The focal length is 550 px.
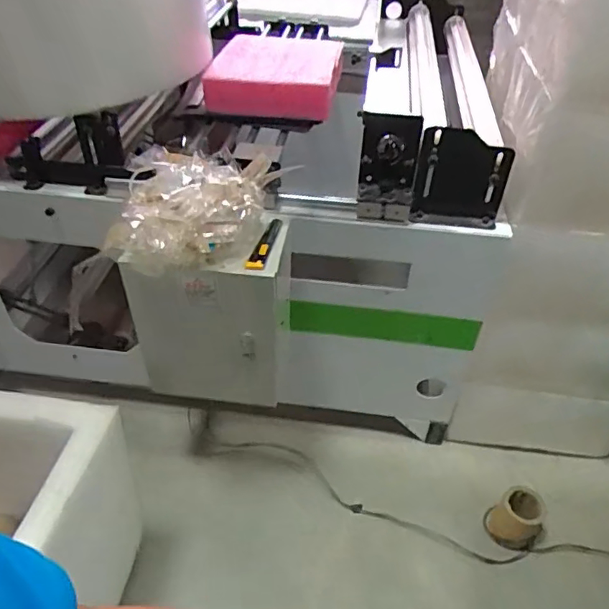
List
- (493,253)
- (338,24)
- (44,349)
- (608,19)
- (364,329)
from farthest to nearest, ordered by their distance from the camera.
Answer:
(338,24), (44,349), (364,329), (493,253), (608,19)

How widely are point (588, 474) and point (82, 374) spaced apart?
1.455m

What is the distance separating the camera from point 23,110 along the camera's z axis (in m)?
1.067

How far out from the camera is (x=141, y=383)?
1.603 metres

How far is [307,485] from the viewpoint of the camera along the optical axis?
148.6 centimetres

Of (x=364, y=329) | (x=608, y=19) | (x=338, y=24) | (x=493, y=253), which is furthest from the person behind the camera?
(x=338, y=24)

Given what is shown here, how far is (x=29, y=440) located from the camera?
937 millimetres

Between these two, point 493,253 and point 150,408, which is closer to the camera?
point 493,253

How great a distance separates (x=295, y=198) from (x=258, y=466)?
0.774m

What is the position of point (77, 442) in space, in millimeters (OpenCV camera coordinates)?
(-397, 241, 952)

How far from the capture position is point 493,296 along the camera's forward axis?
4.048 feet

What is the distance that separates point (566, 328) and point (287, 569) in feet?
2.918

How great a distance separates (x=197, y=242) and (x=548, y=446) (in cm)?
117.2

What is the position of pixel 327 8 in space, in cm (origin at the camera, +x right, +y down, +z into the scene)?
(9.6, -125.6, 231.7)

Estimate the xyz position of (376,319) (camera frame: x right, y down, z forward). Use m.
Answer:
(0.174, 0.035, 1.313)

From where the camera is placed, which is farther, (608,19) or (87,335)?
(87,335)

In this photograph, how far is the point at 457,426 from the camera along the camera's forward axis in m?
1.536

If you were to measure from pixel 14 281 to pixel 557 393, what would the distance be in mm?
1455

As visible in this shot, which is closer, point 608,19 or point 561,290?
point 608,19

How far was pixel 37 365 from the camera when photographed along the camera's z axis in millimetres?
1586

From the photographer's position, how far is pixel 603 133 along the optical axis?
97.0 cm

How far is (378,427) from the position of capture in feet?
5.492

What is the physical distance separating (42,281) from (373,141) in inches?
37.20
